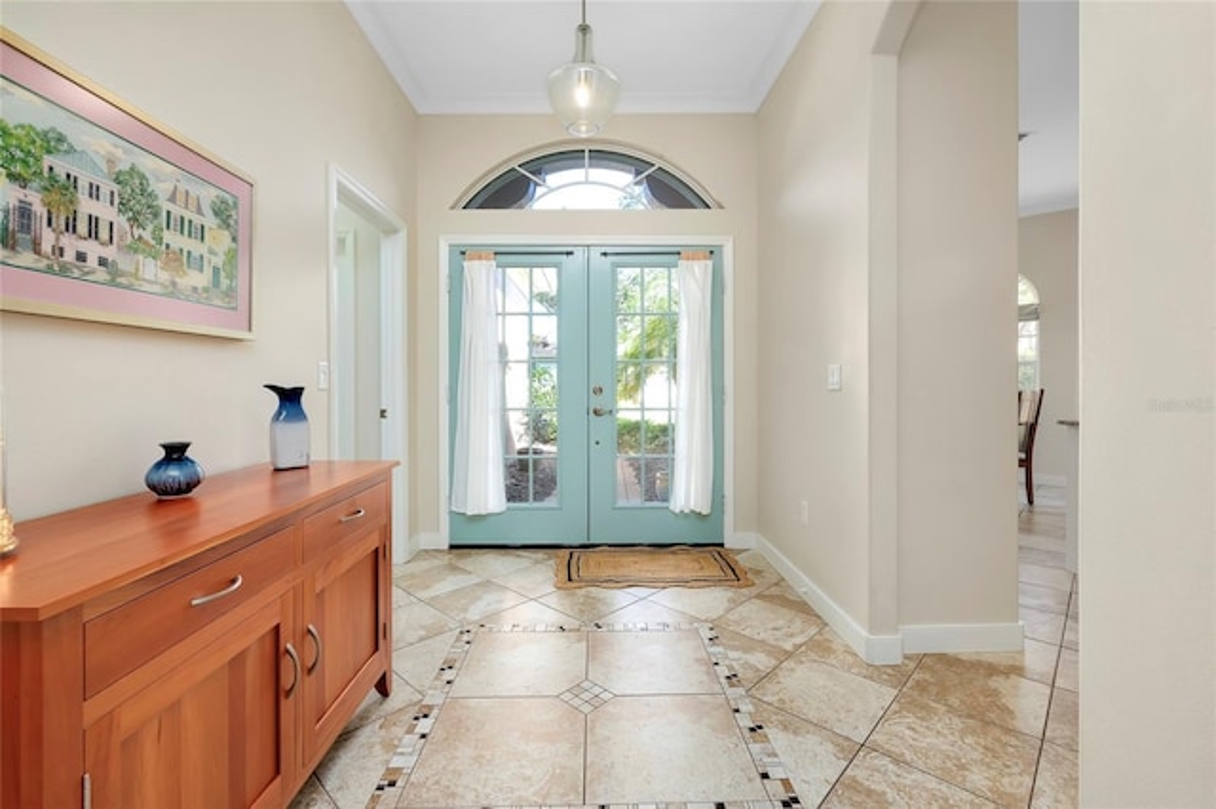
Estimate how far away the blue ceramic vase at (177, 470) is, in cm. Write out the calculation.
Endpoints: (145, 474), (203, 474)
Physical size ≈ 14.0 cm
Size in the image = 203 - 145 = 58 px
Focal length ≈ 510 px
Depth = focal length × physical size / size in the image = 510 × 14.0 / 58 = 123.1 cm
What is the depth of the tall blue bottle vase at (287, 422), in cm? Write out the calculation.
Endpoints: (285, 386), (291, 470)
Physical size ≈ 27.4 cm
Size in the image = √((291 - 285)² + (470 - 386)²) = 84 px
Depth = focal length × physical size / size in the image = 510 × 27.4 / 84 = 166.4 cm
